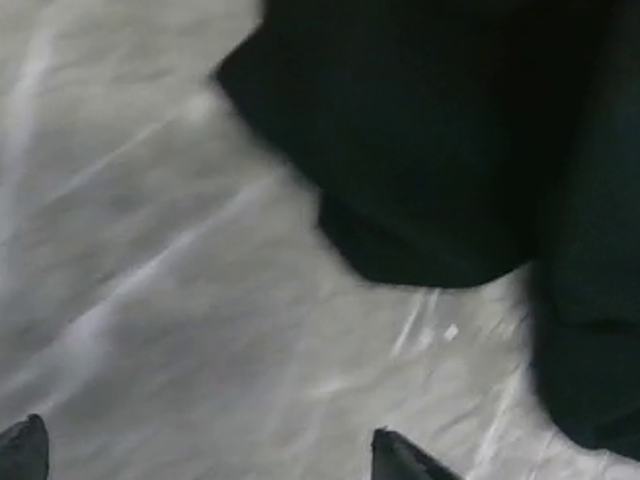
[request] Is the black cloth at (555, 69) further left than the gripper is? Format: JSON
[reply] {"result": false}
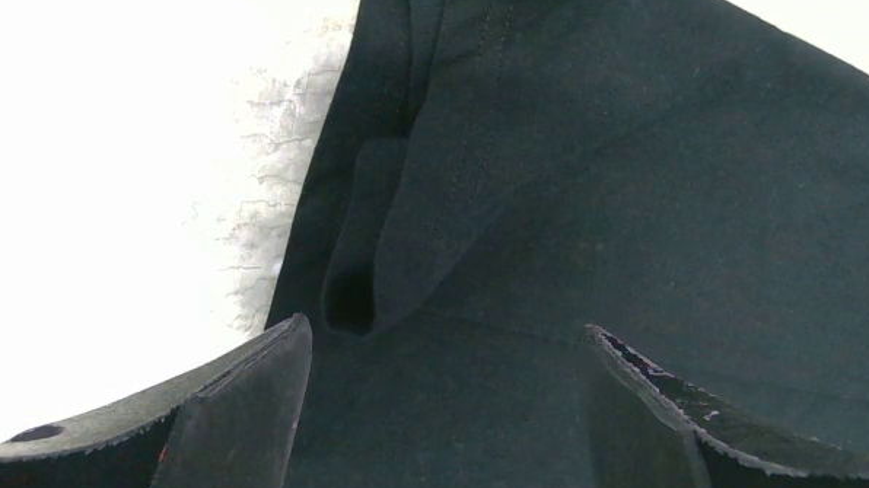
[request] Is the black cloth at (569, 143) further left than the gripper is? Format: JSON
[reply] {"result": false}
